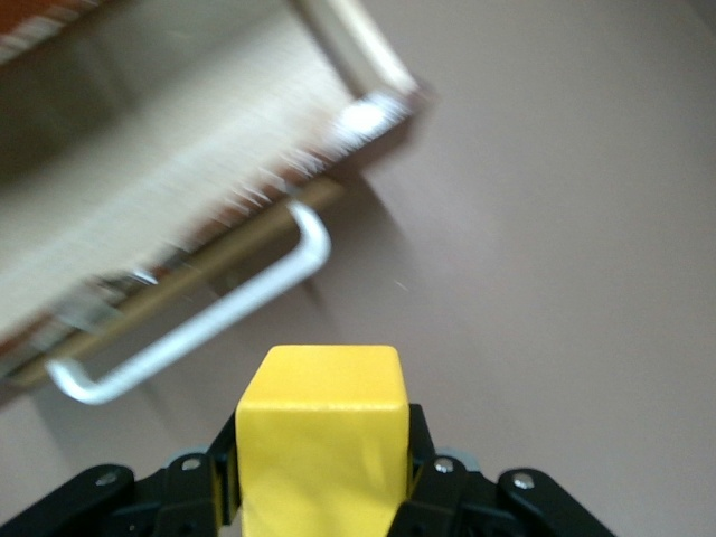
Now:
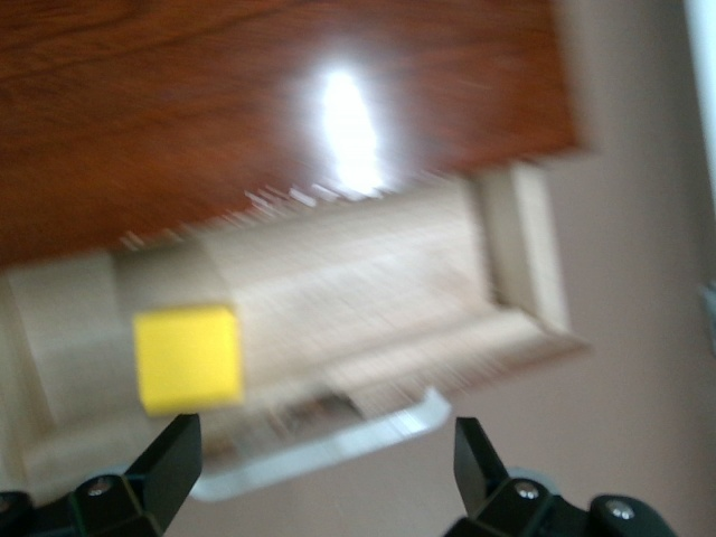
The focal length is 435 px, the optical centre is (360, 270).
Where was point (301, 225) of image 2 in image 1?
[142, 122]
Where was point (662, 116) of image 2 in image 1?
out of view
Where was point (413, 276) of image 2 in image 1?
[273, 131]
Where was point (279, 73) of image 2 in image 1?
out of view
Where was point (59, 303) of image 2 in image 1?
out of view
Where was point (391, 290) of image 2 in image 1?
[253, 153]
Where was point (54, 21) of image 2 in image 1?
out of view
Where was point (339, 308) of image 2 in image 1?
[205, 190]
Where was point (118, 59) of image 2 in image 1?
out of view
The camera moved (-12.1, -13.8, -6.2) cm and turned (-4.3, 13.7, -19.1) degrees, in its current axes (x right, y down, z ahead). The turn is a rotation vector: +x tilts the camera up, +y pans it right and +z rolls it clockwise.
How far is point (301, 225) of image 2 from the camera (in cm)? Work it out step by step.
In image 1: (142, 122)
Lens distortion: small
Without the rotation = (142, 122) rotated by (4.3, -13.7, 19.1) degrees = (65, -38)
Shift in y = -38 - 225 = -263 px
Pixels from centre = -38 - 270 = -308 px
Depth = (focal length * move down - pixels from centre * move ahead) / shift = (435 * (-13.8) - (-308) * (-6.2)) / (-263) = (-6003 - 1909.6) / (-263) = -7912.6 / (-263) = 30.1 cm
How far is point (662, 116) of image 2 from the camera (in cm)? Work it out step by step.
In image 1: out of view, so can't triangulate
Depth by eye ≈ 45.2 cm
